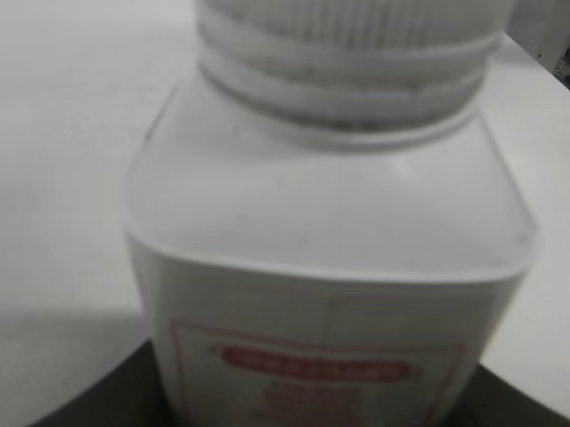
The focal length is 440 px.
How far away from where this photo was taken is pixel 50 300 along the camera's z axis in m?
0.154

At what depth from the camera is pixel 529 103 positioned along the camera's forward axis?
0.277m

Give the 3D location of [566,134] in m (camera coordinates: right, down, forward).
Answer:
(0.161, -0.037, 0.253)

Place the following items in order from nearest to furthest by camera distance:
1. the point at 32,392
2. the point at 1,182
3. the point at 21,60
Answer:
the point at 32,392 → the point at 1,182 → the point at 21,60

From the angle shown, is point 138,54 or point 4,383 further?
point 138,54

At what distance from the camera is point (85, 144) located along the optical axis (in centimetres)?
21.8

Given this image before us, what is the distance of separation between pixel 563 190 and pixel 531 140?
4.2 centimetres

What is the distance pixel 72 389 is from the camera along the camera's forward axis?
132 mm

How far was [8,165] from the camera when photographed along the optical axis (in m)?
0.203

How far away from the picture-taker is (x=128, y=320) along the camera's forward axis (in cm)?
15.0

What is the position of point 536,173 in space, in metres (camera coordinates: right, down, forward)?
(0.128, -0.013, 0.225)

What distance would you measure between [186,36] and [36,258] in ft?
0.683

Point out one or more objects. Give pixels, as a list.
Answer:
- cap [347,27]
- bottle [329,223]

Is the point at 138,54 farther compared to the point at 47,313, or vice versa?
the point at 138,54

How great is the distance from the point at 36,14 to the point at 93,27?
49 mm

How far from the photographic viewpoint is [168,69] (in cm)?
28.0

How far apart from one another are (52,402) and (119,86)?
184 mm

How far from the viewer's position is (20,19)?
12.64 inches
